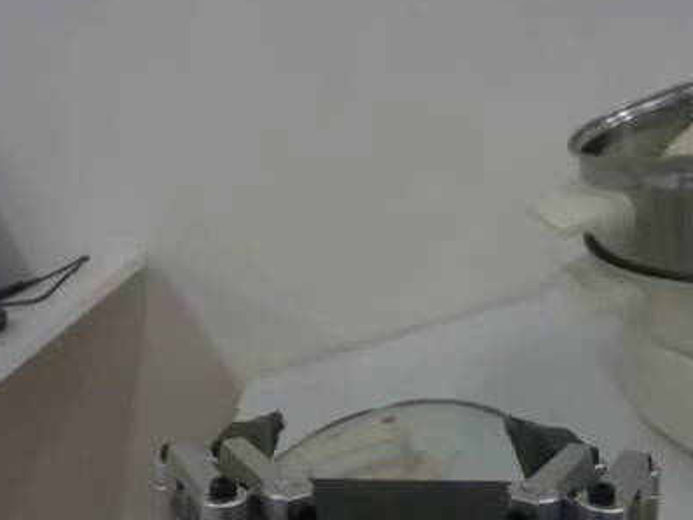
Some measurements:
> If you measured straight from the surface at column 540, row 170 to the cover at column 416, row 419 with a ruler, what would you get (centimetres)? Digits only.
33.1
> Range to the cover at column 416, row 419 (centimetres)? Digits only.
54.3
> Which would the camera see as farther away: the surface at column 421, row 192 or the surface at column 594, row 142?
surface at column 421, row 192
